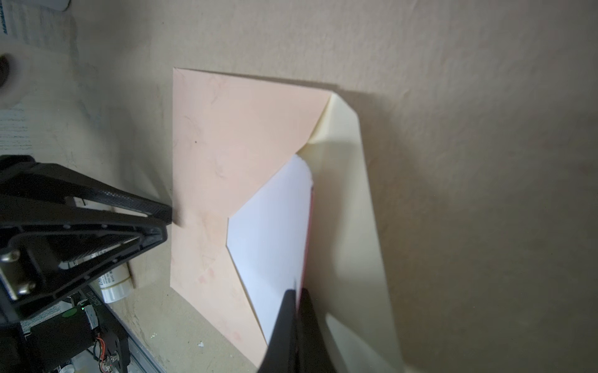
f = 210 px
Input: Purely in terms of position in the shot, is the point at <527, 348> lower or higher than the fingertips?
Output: Lower
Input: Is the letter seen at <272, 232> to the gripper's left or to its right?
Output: Left
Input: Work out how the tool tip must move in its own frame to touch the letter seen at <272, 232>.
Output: 1.1cm to the left / 2.0cm up / 2.2cm forward
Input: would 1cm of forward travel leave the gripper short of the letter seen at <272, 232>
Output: Yes
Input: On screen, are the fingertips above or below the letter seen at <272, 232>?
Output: Below
